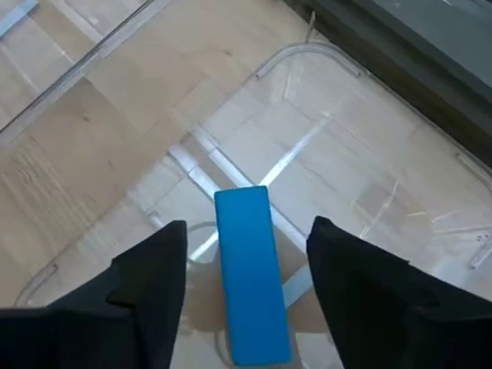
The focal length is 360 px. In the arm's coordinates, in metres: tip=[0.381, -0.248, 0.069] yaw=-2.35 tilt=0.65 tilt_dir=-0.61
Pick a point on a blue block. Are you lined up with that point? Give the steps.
Blue block: at (256, 309)
Going straight down, the gripper lands at: (255, 243)
Offset right in the picture ≈ -0.001 m
Offset up in the picture ≈ -0.026 m
Picture right, in the arm's axes = (cos(yaw), sin(yaw)) = (cos(-2.35), sin(-2.35)) = (-0.703, -0.711)
Picture up, in the arm's axes = (-sin(yaw), cos(yaw)) = (0.711, -0.703)
Move = offset right * picture right + offset up * picture up = -0.001 * (-0.703, -0.711) + (-0.026) * (0.711, -0.703) = (-0.018, 0.019) m
New position = tip + move = (0.381, -0.248) + (-0.018, 0.019) = (0.363, -0.229) m
Distance to move = sqrt((-0.018)^2 + 0.019^2) = 0.026 m
Lined up (within 0.02 m)? 0.026 >= 0.02, so no
